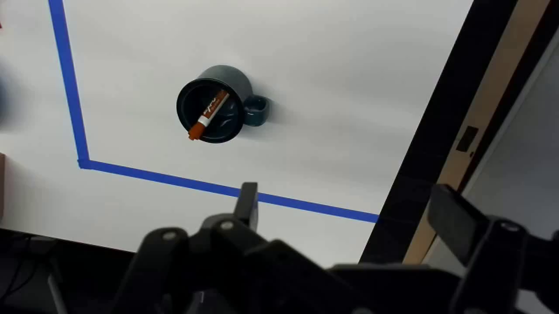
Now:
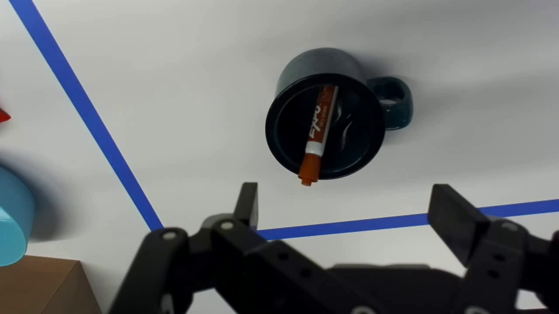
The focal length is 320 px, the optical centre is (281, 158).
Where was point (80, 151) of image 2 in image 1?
[46, 70]
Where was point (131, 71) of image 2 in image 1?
[106, 32]
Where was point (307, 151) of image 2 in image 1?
[199, 120]
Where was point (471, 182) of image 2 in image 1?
[302, 182]
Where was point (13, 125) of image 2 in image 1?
[3, 32]
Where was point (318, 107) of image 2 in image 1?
[214, 98]
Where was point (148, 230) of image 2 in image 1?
[75, 147]
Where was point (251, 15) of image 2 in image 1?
[194, 31]
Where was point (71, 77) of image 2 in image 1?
[62, 19]
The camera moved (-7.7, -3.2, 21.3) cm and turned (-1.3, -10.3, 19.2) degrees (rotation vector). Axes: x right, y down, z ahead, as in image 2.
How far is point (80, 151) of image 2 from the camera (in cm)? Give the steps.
Match in image 1: (46, 70)
Lens distortion: small
Without the rotation = (46, 70) rotated by (1.3, 10.3, -19.2) degrees = (109, 137)
Shift in x = 109 - 80 = 29 px
Pixels from centre = 109 - 281 = -172 px
Depth = (focal length · move right - pixels from centre · move ahead) / shift = (320 · (-7.7) - (-172) · 21.3) / 29 = (-2464 - (-3663.6)) / 29 = 1199.6 / 29 = 41.4 cm
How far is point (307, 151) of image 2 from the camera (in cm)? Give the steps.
Match in image 1: (199, 120)
Lens distortion: small
Without the rotation = (199, 120) rotated by (1.3, 10.3, -19.2) degrees = (248, 133)
Shift in x = 248 - 307 = -59 px
Pixels from centre = 248 - 281 = -33 px
Depth = (focal length · move right - pixels from centre · move ahead) / shift = (320 · (-7.7) - (-33) · 21.3) / (-59) = (-2464 - (-702.9)) / (-59) = -1761.1 / (-59) = 29.8 cm
